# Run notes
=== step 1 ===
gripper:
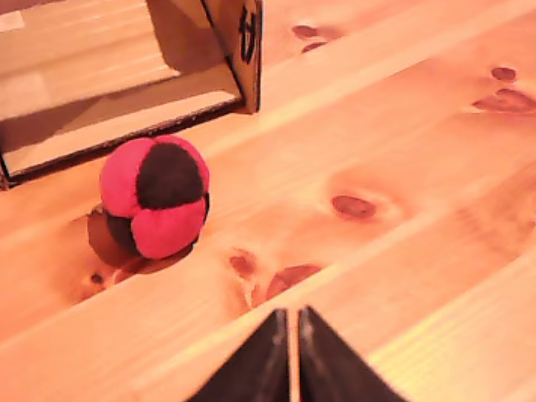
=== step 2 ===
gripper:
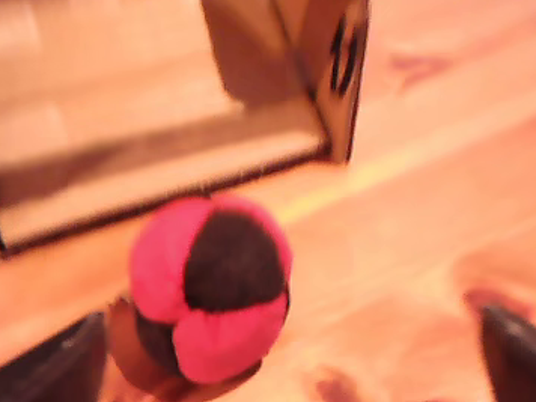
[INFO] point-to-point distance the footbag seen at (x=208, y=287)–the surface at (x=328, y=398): 6cm
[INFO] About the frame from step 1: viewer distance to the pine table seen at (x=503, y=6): 47cm
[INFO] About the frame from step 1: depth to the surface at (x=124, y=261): 33cm
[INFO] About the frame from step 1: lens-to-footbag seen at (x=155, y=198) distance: 30cm
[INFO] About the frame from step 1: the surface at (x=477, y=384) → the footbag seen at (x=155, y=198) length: 16cm
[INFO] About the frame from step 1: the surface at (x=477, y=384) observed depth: 29cm
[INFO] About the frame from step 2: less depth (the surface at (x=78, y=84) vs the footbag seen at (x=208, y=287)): the footbag seen at (x=208, y=287)
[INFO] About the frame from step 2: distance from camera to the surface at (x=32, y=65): 28cm
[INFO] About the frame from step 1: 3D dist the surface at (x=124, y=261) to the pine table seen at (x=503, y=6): 32cm
